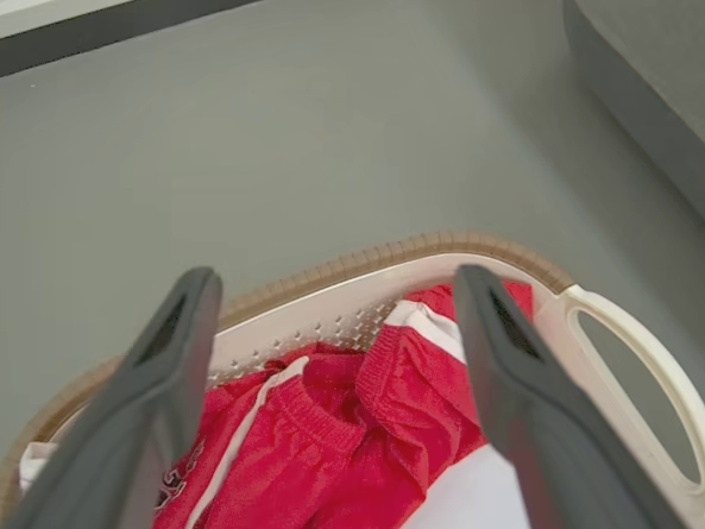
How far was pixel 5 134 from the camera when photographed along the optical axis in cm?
49.3

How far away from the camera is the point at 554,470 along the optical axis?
6.9 centimetres

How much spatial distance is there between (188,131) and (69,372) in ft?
0.754

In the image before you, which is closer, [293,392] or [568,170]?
[293,392]

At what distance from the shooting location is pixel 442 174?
0.516 metres

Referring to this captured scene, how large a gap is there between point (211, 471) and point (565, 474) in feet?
0.864

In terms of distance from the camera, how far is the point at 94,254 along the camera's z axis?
454mm

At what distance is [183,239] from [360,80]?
0.232 metres

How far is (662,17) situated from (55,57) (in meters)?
0.515

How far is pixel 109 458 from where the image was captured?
0.069m

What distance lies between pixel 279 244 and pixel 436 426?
21.7cm

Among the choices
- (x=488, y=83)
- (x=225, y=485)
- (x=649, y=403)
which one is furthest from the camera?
(x=488, y=83)

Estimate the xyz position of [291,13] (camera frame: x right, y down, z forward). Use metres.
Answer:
(-0.063, -0.260, 0.584)

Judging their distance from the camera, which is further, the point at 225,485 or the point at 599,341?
the point at 599,341

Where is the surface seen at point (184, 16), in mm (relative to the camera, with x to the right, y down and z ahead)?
(-167, -249, 558)

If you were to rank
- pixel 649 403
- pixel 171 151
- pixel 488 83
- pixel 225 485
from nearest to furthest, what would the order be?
pixel 225 485
pixel 649 403
pixel 171 151
pixel 488 83

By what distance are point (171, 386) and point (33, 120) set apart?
0.517 m

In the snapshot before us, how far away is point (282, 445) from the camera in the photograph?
11.93 inches

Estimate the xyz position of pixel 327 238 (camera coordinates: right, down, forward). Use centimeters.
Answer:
(-2.1, -2.2, 47.8)

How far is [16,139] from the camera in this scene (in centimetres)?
49.2

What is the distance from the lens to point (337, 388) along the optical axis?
331mm

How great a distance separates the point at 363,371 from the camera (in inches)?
12.42
